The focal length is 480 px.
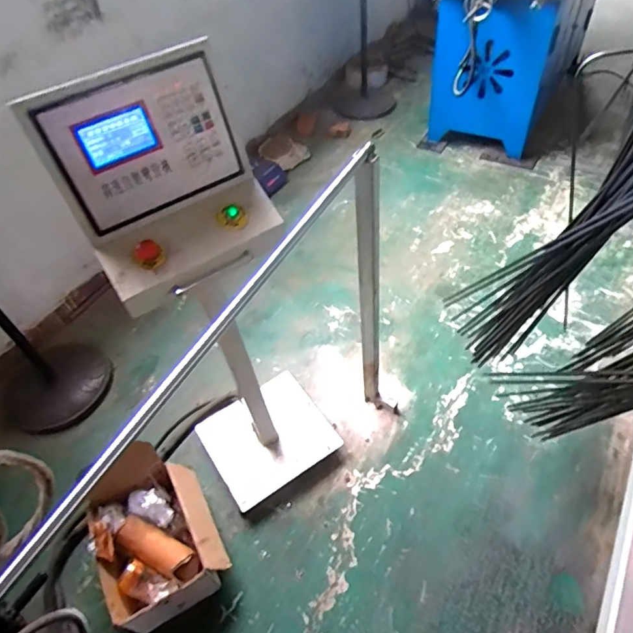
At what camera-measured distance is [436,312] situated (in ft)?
6.622

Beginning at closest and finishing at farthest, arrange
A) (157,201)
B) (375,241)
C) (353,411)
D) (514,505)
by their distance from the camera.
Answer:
(157,201) < (375,241) < (514,505) < (353,411)

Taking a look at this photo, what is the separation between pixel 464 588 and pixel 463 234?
153.9 cm

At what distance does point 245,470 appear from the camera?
1606mm

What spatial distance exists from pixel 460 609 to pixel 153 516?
92.3 centimetres

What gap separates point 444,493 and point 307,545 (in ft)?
1.560

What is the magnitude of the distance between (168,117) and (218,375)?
102.4 centimetres

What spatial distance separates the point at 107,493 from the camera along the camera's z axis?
143.9 centimetres

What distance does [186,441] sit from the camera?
67.96 inches

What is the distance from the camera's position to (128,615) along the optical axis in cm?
125.0

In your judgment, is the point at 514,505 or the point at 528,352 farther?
the point at 528,352

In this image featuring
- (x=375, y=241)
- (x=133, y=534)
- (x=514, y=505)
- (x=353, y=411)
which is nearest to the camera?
(x=375, y=241)

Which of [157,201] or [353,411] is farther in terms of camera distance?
[353,411]

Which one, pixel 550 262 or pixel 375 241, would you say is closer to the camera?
pixel 550 262

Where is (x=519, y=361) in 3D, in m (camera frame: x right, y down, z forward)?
(0.794, 0.175, 1.850)

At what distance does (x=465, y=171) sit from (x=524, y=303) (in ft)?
5.781

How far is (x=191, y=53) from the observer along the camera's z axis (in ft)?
2.783

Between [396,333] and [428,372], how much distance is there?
0.718 feet

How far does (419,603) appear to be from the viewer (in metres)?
1.355

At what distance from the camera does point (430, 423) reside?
5.597 feet

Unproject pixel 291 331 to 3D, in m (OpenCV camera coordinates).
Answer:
(-0.106, 0.063, 2.029)

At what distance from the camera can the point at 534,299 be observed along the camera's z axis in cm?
107.0

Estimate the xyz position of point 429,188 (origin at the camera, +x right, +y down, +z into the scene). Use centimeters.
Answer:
(56.9, -64.3, 240.0)
